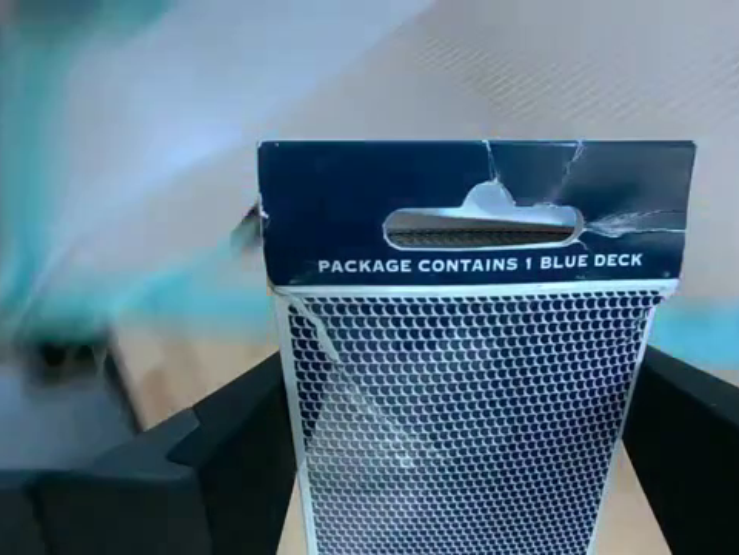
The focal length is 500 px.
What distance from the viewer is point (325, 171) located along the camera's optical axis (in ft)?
0.239

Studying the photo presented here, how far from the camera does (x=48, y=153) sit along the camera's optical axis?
414mm

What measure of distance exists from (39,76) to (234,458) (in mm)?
452

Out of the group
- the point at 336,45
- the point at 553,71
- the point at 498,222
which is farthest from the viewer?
the point at 336,45

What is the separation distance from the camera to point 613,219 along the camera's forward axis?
7.2cm

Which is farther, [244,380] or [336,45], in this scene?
[336,45]

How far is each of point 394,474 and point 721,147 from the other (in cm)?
15.0

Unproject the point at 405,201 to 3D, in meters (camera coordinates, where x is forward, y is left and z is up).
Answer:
(0.073, -0.005, 0.011)

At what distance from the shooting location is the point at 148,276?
35.2cm

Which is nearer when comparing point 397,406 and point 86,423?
point 397,406

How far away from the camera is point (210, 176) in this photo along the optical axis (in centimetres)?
30.5

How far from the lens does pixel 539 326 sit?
8.0cm

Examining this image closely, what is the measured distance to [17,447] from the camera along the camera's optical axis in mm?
366

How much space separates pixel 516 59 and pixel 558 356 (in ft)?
0.492

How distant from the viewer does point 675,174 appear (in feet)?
0.228

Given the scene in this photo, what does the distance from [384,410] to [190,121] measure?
27.6cm

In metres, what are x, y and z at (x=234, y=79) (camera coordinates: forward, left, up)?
(0.285, 0.074, 0.110)

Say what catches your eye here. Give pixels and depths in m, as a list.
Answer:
- card-deck package (468,355): 0.082 m
